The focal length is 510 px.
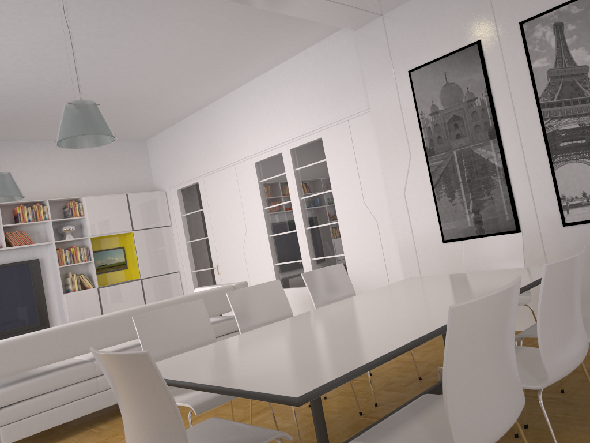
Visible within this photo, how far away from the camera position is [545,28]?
4.22m

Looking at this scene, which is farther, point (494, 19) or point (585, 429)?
point (494, 19)

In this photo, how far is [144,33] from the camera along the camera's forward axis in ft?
16.9

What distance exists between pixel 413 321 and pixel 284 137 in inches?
189

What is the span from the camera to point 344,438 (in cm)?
297

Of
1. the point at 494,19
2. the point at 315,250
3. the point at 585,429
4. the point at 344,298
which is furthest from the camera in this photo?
the point at 315,250

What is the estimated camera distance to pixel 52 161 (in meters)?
8.31

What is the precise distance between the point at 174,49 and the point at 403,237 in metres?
3.25

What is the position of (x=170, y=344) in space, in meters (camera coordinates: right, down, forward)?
(-0.73, 0.78, 2.99)

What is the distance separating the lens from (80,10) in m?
4.48

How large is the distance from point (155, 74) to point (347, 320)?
471cm

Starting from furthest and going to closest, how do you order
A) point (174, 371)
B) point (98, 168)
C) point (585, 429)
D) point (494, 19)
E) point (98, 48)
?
1. point (98, 168)
2. point (98, 48)
3. point (494, 19)
4. point (585, 429)
5. point (174, 371)

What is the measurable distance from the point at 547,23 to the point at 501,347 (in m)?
3.53

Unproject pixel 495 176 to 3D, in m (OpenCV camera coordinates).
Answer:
(1.82, -0.31, 4.65)

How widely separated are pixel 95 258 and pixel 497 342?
7867mm

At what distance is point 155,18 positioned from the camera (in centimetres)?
487

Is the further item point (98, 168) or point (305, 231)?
point (98, 168)

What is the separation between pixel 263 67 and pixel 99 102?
2.29 m

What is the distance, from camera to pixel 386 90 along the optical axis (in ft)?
17.8

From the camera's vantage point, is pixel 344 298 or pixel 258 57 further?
pixel 258 57

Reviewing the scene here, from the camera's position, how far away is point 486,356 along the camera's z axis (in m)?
1.57

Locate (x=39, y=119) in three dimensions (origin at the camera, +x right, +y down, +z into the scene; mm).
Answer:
(-3597, -1281, 7190)

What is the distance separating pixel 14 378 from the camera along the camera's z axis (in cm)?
401
